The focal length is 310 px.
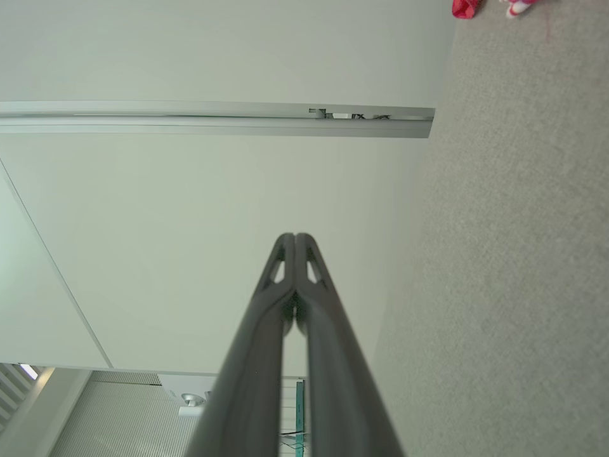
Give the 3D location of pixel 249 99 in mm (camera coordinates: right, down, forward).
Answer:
(-111, -260, 617)

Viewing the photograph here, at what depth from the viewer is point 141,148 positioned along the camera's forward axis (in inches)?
26.68

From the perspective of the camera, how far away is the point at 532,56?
189 millimetres

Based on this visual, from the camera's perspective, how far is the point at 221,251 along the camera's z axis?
0.847 metres

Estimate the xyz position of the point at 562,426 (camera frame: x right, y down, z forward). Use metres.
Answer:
(0.140, 0.108, 0.164)

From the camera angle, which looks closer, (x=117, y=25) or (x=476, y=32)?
(x=476, y=32)

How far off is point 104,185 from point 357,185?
0.610 m

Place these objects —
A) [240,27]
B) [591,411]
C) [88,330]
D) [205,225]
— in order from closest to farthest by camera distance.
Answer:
[591,411], [240,27], [205,225], [88,330]

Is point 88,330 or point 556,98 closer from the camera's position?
point 556,98

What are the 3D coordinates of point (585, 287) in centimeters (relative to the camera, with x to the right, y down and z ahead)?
(14.1, 3.0, 15.2)

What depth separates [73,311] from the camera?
1.001 m

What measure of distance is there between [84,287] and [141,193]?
0.432 meters

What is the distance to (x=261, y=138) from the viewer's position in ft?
2.178

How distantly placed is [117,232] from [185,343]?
0.495 metres

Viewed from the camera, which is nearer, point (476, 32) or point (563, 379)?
point (563, 379)

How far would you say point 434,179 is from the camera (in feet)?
1.113

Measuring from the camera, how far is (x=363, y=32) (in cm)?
54.8

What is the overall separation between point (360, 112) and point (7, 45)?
70.8 cm

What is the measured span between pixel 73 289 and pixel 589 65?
120.4 centimetres

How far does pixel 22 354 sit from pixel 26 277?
1.589 feet

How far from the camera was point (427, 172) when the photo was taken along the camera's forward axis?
0.365 metres

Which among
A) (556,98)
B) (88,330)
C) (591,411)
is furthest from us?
(88,330)

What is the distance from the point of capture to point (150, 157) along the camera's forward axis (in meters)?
0.690
